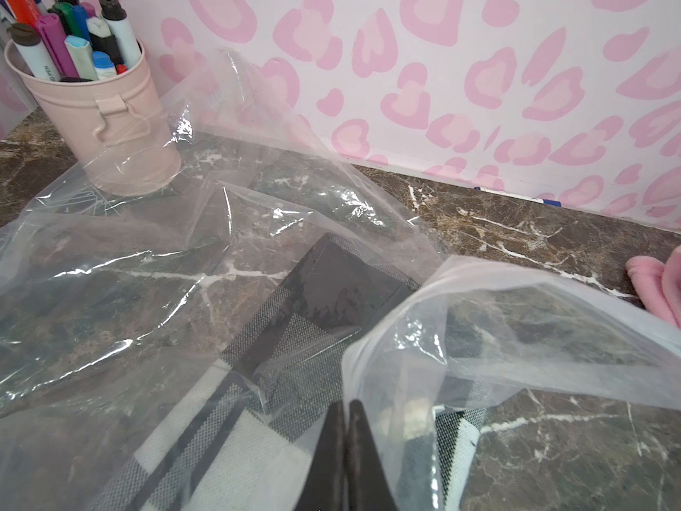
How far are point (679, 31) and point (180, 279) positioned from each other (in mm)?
552

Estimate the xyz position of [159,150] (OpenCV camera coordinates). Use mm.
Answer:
(-185, -101, 297)

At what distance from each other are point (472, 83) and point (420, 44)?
7.9cm

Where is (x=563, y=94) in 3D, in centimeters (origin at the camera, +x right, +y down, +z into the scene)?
(27.1, -18.3, 34.1)

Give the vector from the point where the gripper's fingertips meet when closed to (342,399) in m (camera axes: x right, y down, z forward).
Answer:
(-0.001, -0.004, 0.004)

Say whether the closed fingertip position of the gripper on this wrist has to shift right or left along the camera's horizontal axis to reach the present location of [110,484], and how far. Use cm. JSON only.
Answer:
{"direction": "left", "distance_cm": 15.6}

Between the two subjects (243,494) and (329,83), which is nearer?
(243,494)

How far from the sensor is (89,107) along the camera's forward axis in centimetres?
23.3

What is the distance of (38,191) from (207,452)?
0.982 ft

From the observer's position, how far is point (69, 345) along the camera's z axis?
231mm

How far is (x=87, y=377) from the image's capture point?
222 millimetres

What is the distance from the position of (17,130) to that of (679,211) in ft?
3.08

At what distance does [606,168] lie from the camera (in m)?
0.41

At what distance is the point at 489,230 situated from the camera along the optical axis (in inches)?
15.03

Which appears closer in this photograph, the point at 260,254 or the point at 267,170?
the point at 260,254

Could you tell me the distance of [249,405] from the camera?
23.0cm

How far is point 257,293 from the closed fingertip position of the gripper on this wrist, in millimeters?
203

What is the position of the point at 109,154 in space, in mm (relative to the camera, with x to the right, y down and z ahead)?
(-211, -86, 265)

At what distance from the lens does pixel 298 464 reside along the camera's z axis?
8.35 inches

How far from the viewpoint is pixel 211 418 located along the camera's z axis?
221 mm

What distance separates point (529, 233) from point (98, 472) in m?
0.50

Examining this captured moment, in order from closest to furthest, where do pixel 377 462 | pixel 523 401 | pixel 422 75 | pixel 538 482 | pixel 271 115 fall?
1. pixel 377 462
2. pixel 538 482
3. pixel 523 401
4. pixel 422 75
5. pixel 271 115

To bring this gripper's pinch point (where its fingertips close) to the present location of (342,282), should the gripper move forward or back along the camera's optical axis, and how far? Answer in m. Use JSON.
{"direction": "forward", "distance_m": 0.202}

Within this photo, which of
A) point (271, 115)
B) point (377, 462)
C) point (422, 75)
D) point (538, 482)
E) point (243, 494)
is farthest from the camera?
point (271, 115)

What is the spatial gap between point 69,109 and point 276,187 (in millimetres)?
186

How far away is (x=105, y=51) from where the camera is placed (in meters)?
0.23

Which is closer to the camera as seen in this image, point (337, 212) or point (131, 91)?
point (131, 91)
